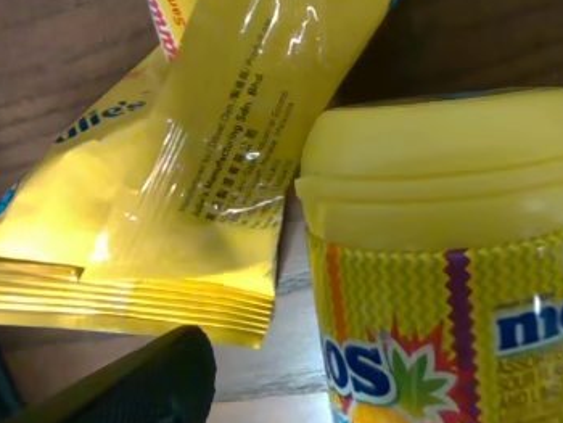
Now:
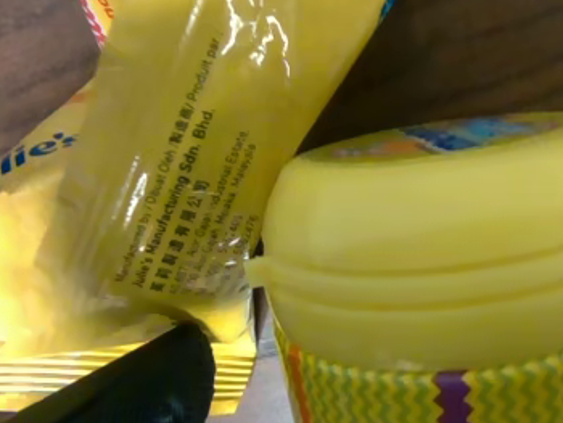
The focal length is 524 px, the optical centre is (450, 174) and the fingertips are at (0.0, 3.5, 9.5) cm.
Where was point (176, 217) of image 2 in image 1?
[230, 159]
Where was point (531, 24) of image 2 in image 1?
[508, 21]
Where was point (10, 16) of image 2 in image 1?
out of view
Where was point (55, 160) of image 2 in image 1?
[126, 119]
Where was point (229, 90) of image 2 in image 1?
[276, 58]
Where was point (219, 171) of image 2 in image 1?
[266, 122]
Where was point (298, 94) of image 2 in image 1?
[327, 63]
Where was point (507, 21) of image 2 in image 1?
[490, 16]
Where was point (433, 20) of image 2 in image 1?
[430, 13]
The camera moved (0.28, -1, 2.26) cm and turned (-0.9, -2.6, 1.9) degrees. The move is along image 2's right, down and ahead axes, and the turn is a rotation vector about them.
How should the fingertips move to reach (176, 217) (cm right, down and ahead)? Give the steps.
Match in image 1: (230, 159)
Lens distortion: small
Without the rotation = (230, 159) rotated by (0.9, 2.6, -1.9) degrees = (257, 158)
Shift in x = 257 − 176 = 81 px
Pixels from centre = 257 − 450 = -193 px
Depth = (focal length × move right − pixels from centre × move ahead) ÷ shift = (524 × 0.28 − (-193) × 2.26) ÷ 81 = (146.72 − (-436.18)) ÷ 81 = 582.9 ÷ 81 = 7.2 cm
Right of the camera = (x − centre x) × depth ÷ focal length = (176 − 450) × 7.2 ÷ 524 = -3.8 cm
Down from the camera = (y − centre y) × depth ÷ focal length = (217 − 174) × 7.2 ÷ 524 = 0.6 cm
Offset = (right, down, depth) − fingertips = (-3.8, 0.6, 7.2) − (0.0, 3.5, 9.5) = (-3.8, -2.9, -2.3) cm
Would closing now pinch that exact spot? no
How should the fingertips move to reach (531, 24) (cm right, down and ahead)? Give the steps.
Match in image 1: (508, 21)
Lens distortion: small
Without the rotation = (508, 21) rotated by (0.9, 2.6, -1.9) degrees = (527, 9)
Shift in y = 9 − 24 = -15 px
Pixels from centre = 9 − 174 = -165 px
Depth = (focal length × move down − pixels from centre × move ahead) ÷ shift = (524 × (-1) − (-165) × 2.26) ÷ (-15) = (-524 − (-372.9)) ÷ (-15) = -151.1 ÷ (-15) = 10.1 cm
Right of the camera = (x − centre x) × depth ÷ focal length = (531 − 450) × 10.1 ÷ 524 = 1.6 cm
Down from the camera = (y − centre y) × depth ÷ focal length = (24 − 174) × 10.1 ÷ 524 = -2.9 cm
Offset = (right, down, depth) − fingertips = (1.6, -2.9, 10.1) − (0.0, 3.5, 9.5) = (1.6, -6.4, 0.6) cm
Would closing now pinch that exact spot? no
